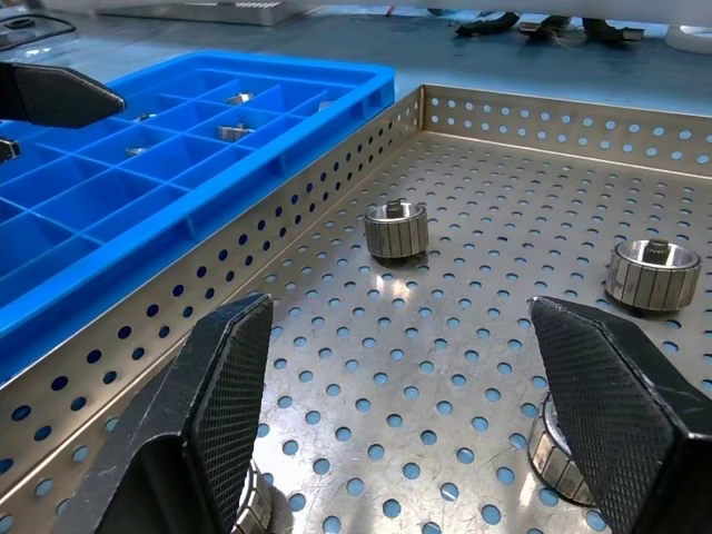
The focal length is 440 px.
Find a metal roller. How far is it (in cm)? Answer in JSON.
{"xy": [396, 225], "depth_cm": 23.7}
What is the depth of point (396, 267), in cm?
24.9
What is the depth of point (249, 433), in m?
0.082
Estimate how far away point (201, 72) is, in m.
0.435
